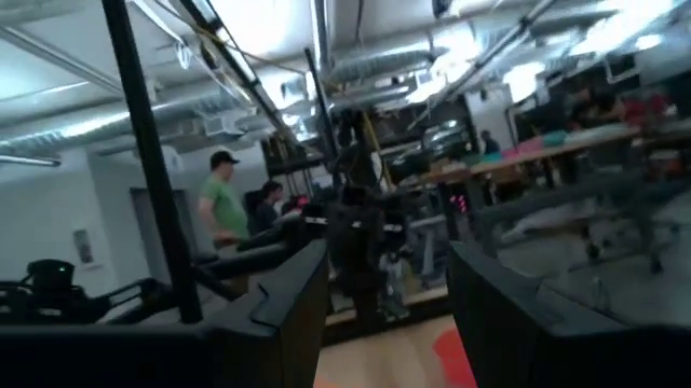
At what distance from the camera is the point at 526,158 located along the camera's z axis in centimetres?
203.6

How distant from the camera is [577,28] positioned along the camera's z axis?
13.579 ft

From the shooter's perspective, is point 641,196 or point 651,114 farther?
point 651,114

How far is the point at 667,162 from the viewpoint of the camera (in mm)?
3220

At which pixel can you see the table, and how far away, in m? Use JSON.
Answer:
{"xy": [572, 141], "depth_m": 2.095}

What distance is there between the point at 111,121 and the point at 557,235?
4749 millimetres

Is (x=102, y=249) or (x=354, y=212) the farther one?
(x=102, y=249)

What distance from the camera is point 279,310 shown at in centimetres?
6.5

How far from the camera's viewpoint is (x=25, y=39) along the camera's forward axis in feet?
9.335

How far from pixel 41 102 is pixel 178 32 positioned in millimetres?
1865

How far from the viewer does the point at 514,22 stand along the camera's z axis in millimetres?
3958

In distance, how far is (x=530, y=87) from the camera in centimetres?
443.7

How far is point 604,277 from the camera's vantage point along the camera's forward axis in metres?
2.242

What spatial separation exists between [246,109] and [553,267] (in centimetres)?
389.3

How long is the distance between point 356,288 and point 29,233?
5154 millimetres

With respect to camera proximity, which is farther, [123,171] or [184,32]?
[123,171]

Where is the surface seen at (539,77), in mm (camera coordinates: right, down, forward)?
(2426, -1503, 4397)

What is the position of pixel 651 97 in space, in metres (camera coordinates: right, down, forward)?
(3.542, -1.144, 4.036)
